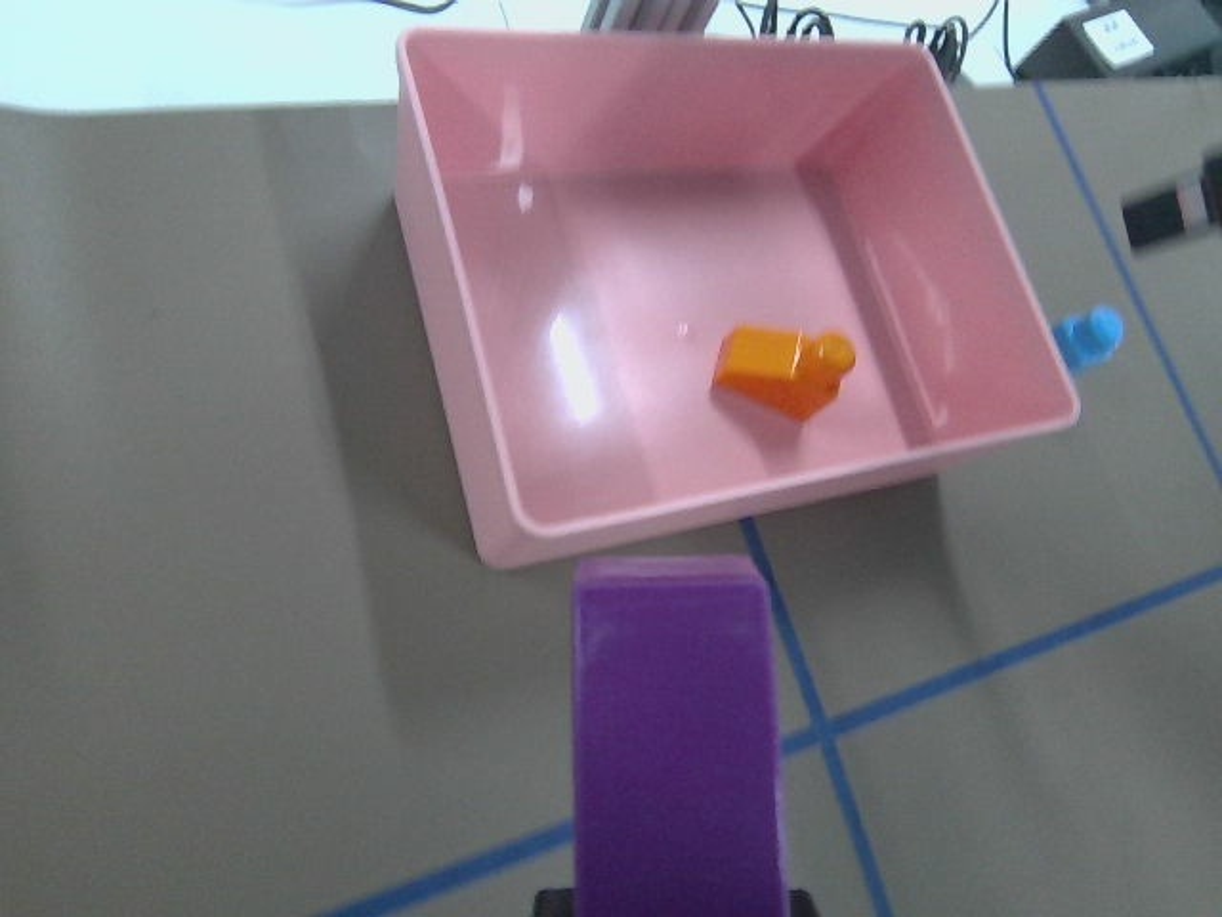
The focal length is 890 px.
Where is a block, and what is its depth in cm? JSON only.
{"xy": [787, 371], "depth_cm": 49.8}
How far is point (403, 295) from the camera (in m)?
0.467
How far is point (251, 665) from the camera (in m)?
0.386
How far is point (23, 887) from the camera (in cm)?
33.5
